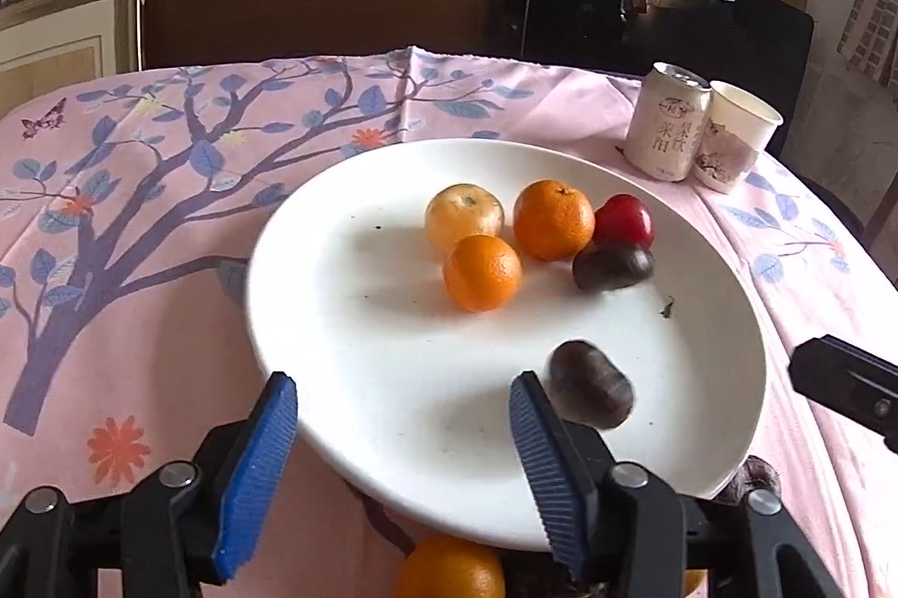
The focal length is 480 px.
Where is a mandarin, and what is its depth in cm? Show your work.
Pixel: (553, 218)
Endpoints: (553, 181), (553, 260)
Apparent size = 260 - 181 = 79 px
True size ≈ 4.3 cm
Depth = focal length * true size / apparent size = 480 * 4.3 / 79 = 26.1 cm
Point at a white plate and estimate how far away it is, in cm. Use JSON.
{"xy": [401, 379], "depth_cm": 20.1}
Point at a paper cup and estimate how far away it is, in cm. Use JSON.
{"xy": [744, 123], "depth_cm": 30.6}
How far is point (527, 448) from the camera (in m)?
0.101
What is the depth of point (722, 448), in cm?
15.3
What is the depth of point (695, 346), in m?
0.216
